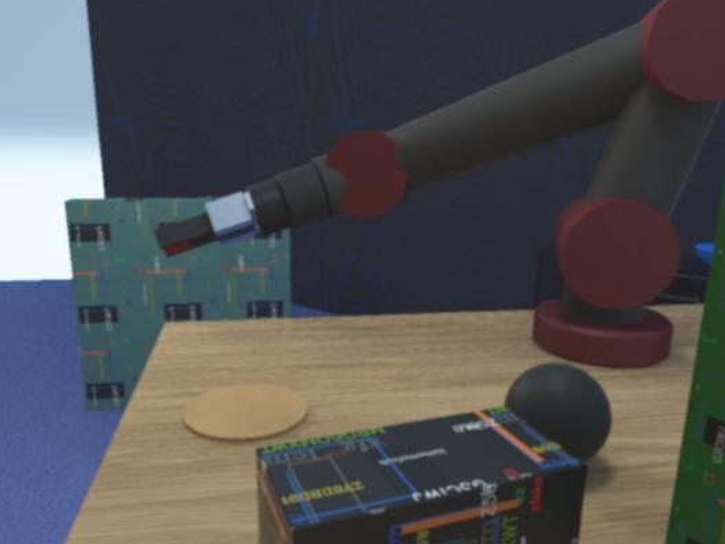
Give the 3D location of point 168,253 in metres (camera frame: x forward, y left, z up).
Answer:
(0.720, 0.230, 0.022)

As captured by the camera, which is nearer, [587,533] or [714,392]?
[714,392]

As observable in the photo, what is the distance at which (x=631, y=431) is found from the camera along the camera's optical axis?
44.5 cm

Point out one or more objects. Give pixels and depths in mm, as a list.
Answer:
- coaster [245,413]: 452 mm
- box [420,522]: 225 mm
- ball [562,406]: 364 mm

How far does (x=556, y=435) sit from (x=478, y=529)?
0.477ft

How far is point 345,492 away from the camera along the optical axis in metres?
0.227

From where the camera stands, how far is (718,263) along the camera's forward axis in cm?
23.5

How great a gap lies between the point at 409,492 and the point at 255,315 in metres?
2.352

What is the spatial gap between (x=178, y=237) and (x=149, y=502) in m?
0.398

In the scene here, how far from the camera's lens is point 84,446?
2215mm

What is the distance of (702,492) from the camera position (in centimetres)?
24.9

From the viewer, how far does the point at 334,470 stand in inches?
9.54

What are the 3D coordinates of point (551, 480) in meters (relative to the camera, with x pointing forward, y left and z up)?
(0.246, -0.077, -0.085)

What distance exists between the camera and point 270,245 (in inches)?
97.57

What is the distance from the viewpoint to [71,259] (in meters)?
2.355

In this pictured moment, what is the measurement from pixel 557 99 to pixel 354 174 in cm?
23.5
